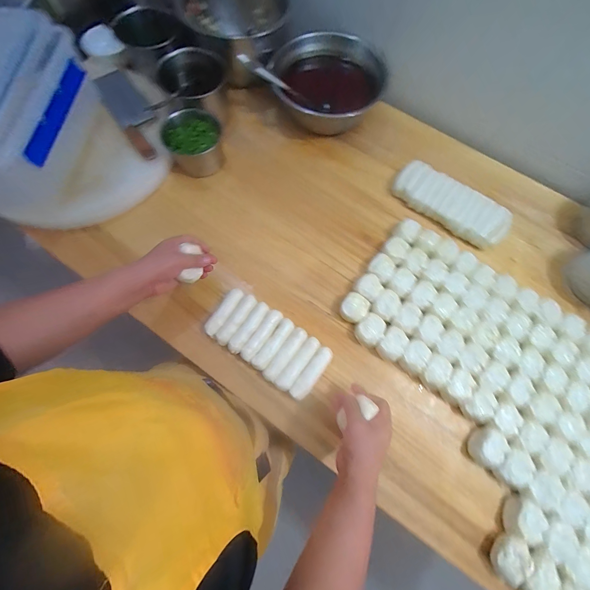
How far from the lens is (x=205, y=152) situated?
1.900 feet

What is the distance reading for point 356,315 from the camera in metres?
0.52

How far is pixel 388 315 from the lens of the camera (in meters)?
0.52

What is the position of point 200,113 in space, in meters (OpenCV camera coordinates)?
(-0.208, -0.403, 0.610)

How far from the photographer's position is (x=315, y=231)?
2.004 feet

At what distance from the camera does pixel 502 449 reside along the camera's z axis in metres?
0.46

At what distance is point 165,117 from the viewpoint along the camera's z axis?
0.60 metres

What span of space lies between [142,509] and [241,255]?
46.0 centimetres

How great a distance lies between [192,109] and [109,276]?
0.43 m

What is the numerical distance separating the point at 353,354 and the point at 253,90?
691 mm

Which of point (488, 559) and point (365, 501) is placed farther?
point (488, 559)

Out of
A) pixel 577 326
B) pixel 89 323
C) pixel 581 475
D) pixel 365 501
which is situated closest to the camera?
pixel 365 501

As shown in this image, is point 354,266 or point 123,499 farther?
point 354,266

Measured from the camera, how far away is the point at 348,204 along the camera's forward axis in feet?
2.08

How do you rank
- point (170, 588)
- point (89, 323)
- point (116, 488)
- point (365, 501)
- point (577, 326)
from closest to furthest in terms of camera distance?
1. point (170, 588)
2. point (116, 488)
3. point (365, 501)
4. point (89, 323)
5. point (577, 326)

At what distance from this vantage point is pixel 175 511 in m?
0.23

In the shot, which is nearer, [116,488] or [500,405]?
[116,488]

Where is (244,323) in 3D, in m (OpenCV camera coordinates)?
(-0.094, 0.053, 0.511)

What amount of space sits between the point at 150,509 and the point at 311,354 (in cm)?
32.9

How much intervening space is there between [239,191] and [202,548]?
610 mm

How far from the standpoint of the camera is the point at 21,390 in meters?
0.23

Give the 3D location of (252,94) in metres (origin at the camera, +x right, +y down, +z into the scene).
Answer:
(-0.109, -0.509, 0.701)

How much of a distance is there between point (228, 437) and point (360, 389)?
0.723 feet
